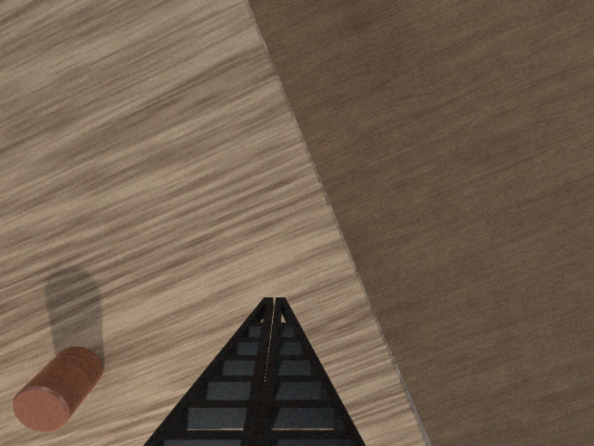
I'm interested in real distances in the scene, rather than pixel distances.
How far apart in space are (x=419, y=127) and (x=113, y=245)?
2.561 ft

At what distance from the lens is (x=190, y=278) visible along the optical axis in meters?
0.225

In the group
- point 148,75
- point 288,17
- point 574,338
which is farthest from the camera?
point 574,338

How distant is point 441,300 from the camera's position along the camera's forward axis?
37.71 inches

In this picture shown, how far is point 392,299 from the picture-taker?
0.956 m

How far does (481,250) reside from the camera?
920 millimetres

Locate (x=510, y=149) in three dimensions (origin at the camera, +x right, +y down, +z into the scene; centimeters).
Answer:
(52.4, -18.2, 85.1)

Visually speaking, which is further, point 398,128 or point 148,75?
point 398,128

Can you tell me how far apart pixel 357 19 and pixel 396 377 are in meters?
0.775

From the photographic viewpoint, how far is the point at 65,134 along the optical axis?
0.658 ft

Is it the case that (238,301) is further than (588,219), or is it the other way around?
(588,219)

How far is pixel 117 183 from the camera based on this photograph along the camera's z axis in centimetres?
20.8

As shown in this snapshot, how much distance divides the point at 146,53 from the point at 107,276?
0.138 metres

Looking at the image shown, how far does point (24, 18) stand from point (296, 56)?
681 millimetres

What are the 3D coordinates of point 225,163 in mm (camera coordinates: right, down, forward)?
(-43, -35, 206)

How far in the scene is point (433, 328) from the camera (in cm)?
98.1

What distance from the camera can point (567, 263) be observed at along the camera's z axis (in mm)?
931
